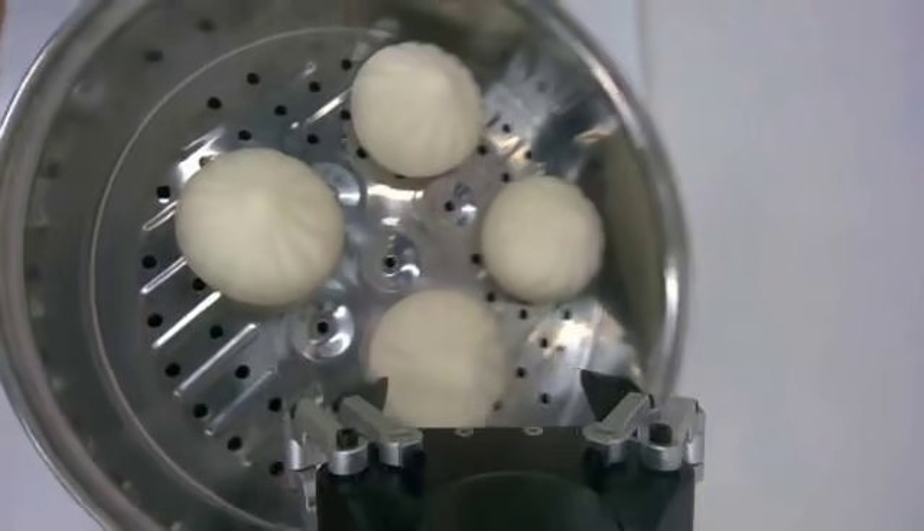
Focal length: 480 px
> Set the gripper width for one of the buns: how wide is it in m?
0.072
